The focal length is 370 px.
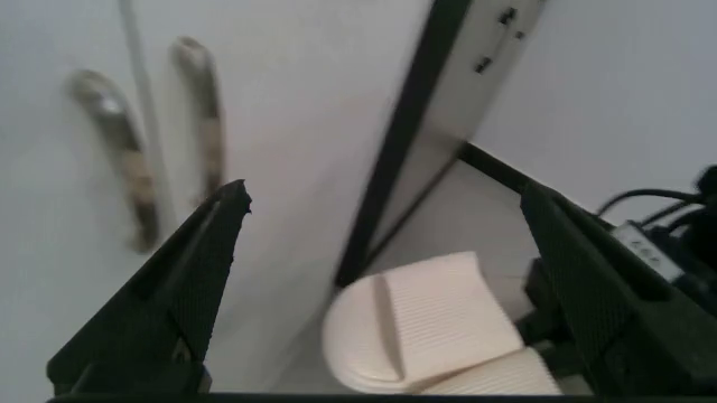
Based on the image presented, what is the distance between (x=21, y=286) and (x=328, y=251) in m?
0.374

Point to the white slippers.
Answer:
[437, 330]

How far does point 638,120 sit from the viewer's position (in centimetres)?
91.9

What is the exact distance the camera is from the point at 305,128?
30.3cm

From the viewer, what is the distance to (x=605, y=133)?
0.973 m

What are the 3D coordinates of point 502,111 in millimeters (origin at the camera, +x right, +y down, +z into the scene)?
(435, -284, 1077)

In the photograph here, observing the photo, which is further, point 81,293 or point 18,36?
point 81,293

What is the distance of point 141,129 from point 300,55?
0.423 feet

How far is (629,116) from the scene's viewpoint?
925mm

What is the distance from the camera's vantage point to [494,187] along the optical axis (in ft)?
4.118

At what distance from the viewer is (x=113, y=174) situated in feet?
0.539

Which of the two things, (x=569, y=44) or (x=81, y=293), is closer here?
(x=81, y=293)

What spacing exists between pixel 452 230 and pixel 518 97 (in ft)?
1.388

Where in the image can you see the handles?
[202,112]

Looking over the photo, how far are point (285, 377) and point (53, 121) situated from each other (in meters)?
0.666

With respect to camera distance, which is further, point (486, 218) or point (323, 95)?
point (486, 218)

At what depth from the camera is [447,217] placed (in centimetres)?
108.3

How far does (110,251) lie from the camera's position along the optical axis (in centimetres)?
18.0

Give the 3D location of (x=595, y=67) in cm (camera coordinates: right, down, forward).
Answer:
(60.1, -35.0, 90.2)
